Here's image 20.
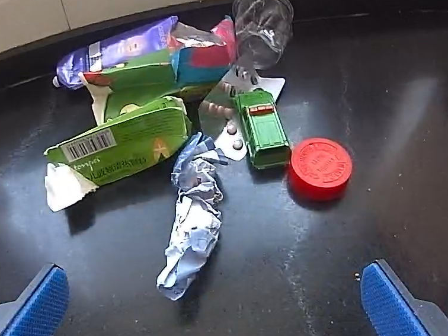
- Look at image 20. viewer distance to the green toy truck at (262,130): 28.6 cm
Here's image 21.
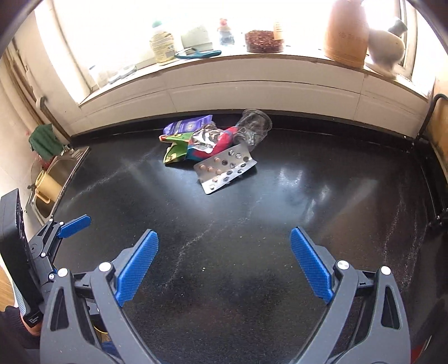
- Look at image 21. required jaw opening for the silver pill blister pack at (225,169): 5.6 cm
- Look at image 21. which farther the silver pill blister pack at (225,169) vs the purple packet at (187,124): the purple packet
